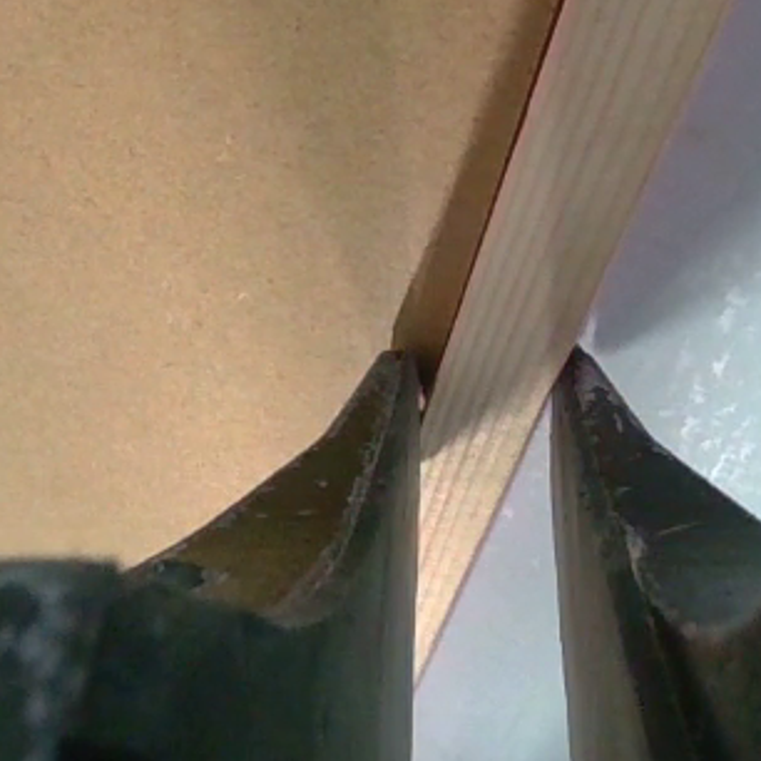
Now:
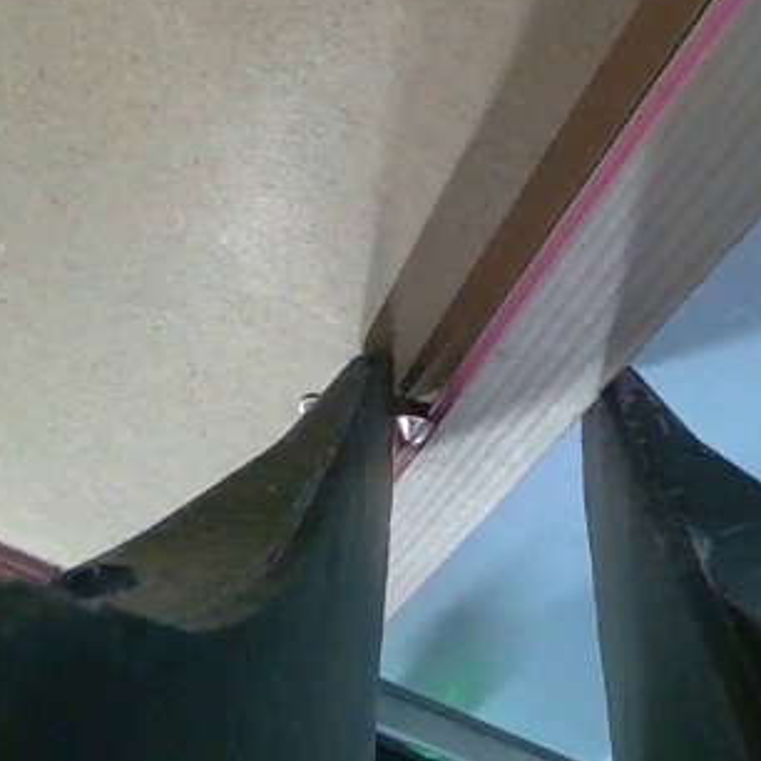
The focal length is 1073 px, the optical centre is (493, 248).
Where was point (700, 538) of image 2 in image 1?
on the gripper
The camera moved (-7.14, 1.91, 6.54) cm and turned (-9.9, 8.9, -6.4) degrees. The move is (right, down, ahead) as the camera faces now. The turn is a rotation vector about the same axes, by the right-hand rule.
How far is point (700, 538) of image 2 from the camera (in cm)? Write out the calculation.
In image 1: it moves with the camera, so can't triangulate
Depth by eye ≈ 8.2 cm
